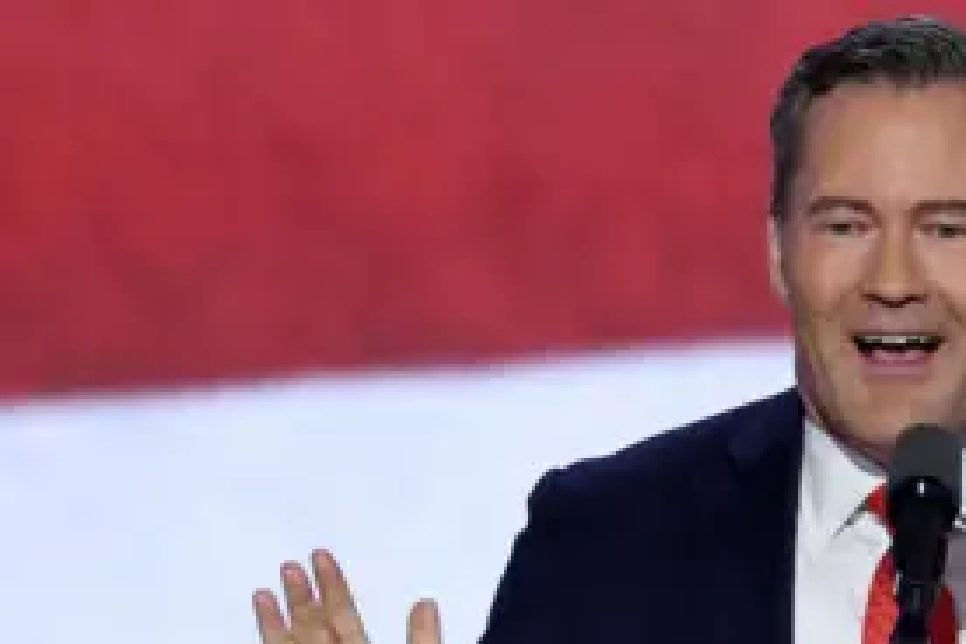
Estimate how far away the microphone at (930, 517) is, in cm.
1170.8
